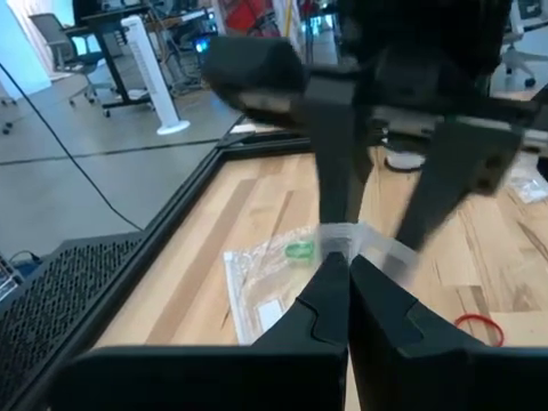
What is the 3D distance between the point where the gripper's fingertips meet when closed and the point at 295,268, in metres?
0.28

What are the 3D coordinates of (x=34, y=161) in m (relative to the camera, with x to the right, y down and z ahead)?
(-2.093, -0.387, 3.483)

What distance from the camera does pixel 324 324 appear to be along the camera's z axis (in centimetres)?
6.3

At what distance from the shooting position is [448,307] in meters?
0.30

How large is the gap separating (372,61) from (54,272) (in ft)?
2.64

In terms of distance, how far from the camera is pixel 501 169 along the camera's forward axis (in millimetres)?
129

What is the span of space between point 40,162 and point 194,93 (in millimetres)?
1574

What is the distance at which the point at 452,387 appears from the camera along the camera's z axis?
0.126ft

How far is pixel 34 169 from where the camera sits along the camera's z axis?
10.696 feet

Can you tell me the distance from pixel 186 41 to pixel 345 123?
443.4 centimetres

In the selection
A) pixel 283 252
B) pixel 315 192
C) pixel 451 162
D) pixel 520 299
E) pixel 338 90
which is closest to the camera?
pixel 451 162

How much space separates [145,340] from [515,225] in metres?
0.39

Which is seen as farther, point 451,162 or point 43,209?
point 43,209

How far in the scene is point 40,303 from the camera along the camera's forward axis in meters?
0.70

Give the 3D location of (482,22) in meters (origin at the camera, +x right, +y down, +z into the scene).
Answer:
(0.076, -0.067, 0.128)

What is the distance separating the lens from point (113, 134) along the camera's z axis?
3.68m

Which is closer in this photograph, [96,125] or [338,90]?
[338,90]

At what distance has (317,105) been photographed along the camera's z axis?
0.488ft

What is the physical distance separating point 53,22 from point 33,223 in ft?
8.74

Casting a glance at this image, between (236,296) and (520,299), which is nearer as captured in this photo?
(520,299)

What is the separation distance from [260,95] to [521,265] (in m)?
0.30

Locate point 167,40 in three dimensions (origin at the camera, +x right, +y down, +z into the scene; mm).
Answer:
(-1076, -1685, 3910)

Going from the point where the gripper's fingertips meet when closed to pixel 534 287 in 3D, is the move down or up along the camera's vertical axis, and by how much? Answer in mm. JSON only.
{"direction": "down", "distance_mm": 51}

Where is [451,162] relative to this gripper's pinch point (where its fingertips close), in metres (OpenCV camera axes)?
(0.042, -0.036, 0.020)

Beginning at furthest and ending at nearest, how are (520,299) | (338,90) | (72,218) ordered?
(72,218), (520,299), (338,90)

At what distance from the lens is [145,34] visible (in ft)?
9.66

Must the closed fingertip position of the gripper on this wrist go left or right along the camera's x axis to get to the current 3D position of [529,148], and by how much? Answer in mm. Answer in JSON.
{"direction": "right", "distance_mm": 78}
